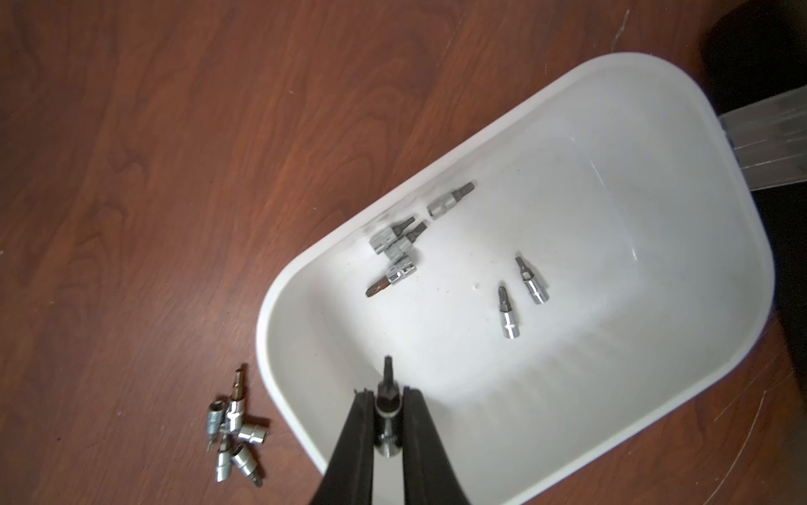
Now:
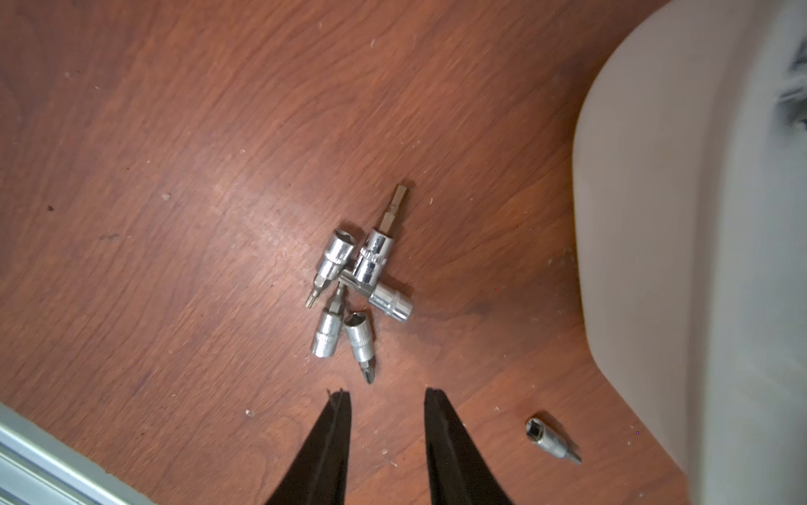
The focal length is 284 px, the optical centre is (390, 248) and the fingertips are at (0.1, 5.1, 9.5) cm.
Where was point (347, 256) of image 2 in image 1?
[221, 416]
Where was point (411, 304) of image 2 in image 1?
[267, 429]
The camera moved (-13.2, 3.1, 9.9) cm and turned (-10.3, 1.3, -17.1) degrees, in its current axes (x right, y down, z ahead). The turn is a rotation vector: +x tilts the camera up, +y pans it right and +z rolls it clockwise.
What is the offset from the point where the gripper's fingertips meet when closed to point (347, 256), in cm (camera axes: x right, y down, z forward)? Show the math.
Same point in image 1: (221, 416)
Lens distortion: small
With the camera's turn undone = (221, 416) rotated by (10.3, -1.3, 17.1) degrees = (192, 303)
Disparity in x = 192 - 347 = -155 px
Pixels from centre = 192 - 390 = -198 px
Depth = (focal length * move right - pixels from centre * move ahead) / disparity = (284 * (-13.2) - (-198) * 9.9) / (-155) = (-3748.8 - (-1960.2)) / (-155) = -1788.6 / (-155) = 11.5 cm
Right of the camera = (x - centre x) * depth / focal length = (347 - 390) * 11.5 / 284 = -1.7 cm
Down from the camera = (y - centre y) * depth / focal length = (256 - 248) * 11.5 / 284 = 0.3 cm
From the fingertips = (right, down, depth) - fingertips = (-1.7, 0.3, 11.5) - (0.1, 5.1, 9.5) = (-1.8, -4.8, 2.0) cm
Would the fingertips close on that exact spot? no
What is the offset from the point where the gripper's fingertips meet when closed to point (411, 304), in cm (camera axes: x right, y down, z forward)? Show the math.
Same point in image 1: (267, 429)
Lens distortion: small
With the camera's turn undone = (267, 429) rotated by (10.3, -1.3, 17.1) degrees = (232, 326)
Disparity in x = 232 - 411 = -179 px
Pixels from centre = 232 - 390 = -158 px
Depth = (focal length * move right - pixels from centre * move ahead) / disparity = (284 * (-13.2) - (-158) * 9.9) / (-179) = (-3748.8 - (-1564.2)) / (-179) = -2184.6 / (-179) = 12.2 cm
Right of the camera ~ 0.9 cm
Down from the camera ~ 2.2 cm
From the fingertips = (right, down, depth) - fingertips = (0.9, 2.2, 12.2) - (0.1, 5.1, 9.5) = (0.8, -2.9, 2.7) cm
Would the fingertips close on that exact spot? no
